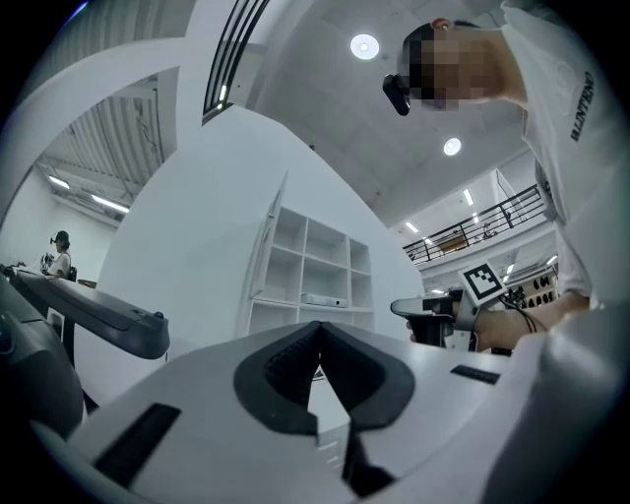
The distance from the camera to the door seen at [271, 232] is 0.588 meters.
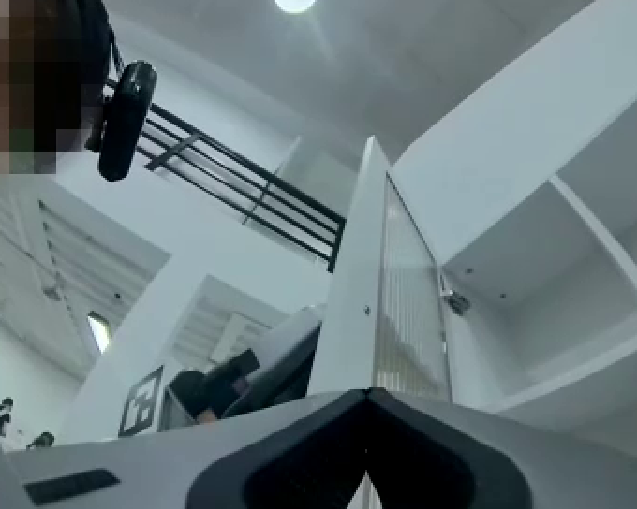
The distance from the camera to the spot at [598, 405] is 0.235 meters.
